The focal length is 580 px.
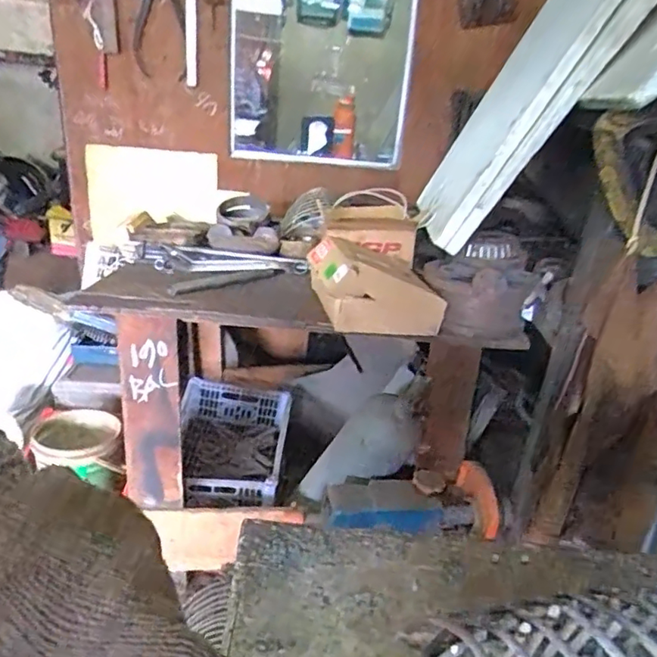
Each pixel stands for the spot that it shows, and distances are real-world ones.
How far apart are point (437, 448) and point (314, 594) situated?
1025mm

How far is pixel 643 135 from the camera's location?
0.852m

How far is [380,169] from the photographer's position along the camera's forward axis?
2.037 m

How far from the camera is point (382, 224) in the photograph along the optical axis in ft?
4.315

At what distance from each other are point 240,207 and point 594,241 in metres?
1.113

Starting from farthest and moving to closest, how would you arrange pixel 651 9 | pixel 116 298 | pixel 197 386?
pixel 197 386
pixel 116 298
pixel 651 9

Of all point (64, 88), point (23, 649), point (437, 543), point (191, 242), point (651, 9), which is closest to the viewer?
point (23, 649)

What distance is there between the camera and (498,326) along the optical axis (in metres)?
1.135

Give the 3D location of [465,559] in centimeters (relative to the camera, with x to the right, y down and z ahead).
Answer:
(10.4, 17.7, 44.1)

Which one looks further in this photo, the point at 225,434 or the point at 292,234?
the point at 225,434

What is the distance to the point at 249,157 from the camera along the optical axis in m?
2.137

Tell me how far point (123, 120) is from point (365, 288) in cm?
142.9

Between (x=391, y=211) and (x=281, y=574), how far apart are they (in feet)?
3.807

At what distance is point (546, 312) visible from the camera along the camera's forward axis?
1.111 m

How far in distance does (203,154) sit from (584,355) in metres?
1.546

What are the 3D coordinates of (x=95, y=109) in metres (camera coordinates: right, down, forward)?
(-0.821, -0.773, 2.035)

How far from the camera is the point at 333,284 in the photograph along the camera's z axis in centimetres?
108.4

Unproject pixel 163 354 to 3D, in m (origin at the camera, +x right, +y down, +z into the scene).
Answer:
(-0.339, 0.053, 1.181)

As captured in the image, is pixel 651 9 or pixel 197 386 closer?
pixel 651 9

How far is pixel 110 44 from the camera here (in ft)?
6.238

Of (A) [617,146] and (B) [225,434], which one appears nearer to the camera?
(A) [617,146]

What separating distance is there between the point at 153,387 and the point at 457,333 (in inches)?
25.00

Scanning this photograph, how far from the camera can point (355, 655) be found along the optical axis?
366 mm
